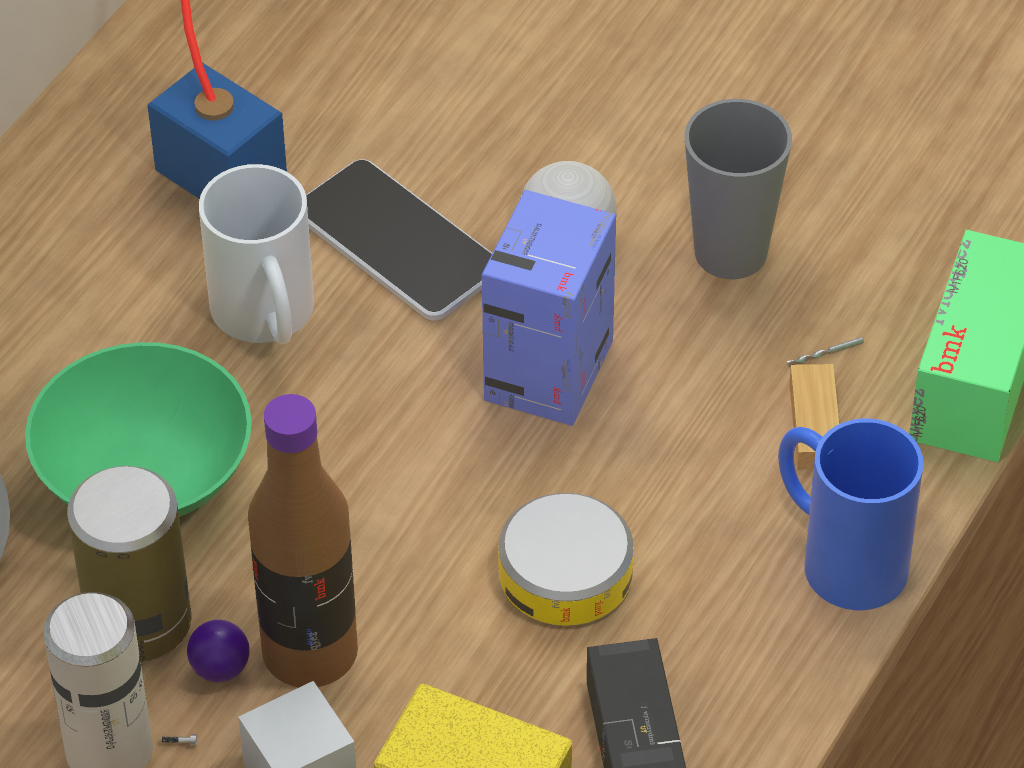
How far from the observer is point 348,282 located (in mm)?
2385

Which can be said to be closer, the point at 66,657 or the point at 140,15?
the point at 66,657

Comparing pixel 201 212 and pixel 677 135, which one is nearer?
pixel 201 212

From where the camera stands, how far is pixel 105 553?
82.44 inches

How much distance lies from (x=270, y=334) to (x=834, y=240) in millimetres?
393

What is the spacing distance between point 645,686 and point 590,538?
0.120m

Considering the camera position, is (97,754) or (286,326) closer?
(97,754)

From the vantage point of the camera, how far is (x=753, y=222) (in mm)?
2336

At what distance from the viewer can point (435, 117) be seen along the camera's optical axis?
8.153ft

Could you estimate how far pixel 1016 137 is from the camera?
2469 mm

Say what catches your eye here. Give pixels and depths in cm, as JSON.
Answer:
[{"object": "bowl", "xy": [141, 420], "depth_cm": 230.1}, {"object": "can", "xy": [98, 682], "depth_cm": 203.8}]

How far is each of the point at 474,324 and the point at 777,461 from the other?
0.758 feet

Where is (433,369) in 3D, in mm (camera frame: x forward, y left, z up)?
(2335, 52, 10)

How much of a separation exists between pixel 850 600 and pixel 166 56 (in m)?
0.676

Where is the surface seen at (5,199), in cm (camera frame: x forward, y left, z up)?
(243.7, 35.2, 12.8)

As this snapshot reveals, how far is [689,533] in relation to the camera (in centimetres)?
224.6

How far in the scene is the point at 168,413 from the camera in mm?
2300

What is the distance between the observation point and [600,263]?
2.248 meters
